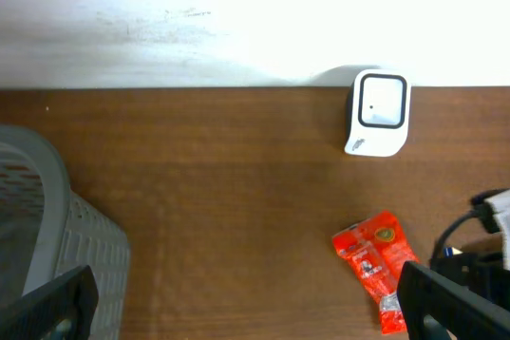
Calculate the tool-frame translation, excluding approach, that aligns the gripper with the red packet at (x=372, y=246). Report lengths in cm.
Shift 18.3 cm to the right and 23.0 cm down.
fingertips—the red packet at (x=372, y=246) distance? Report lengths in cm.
Distance is 41.5 cm.
